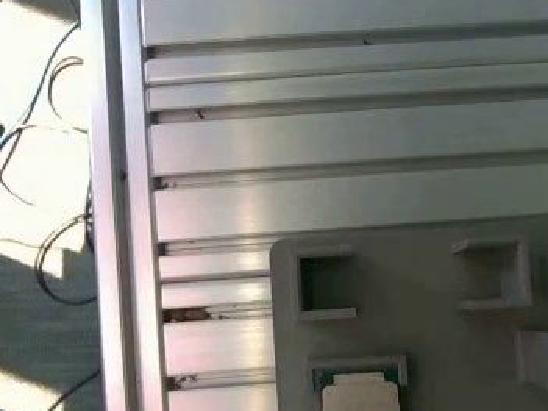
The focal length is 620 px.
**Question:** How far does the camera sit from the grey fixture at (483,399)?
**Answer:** 34.0cm

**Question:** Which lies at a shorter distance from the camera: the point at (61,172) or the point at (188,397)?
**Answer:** the point at (188,397)

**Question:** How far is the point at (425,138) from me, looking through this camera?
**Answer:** 37.0cm

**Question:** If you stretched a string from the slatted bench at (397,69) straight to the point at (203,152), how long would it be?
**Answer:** 12.7cm

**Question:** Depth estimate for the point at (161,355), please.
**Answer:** 36.9cm

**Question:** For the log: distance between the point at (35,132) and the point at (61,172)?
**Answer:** 9.5cm

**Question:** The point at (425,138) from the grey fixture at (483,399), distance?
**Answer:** 15.9cm

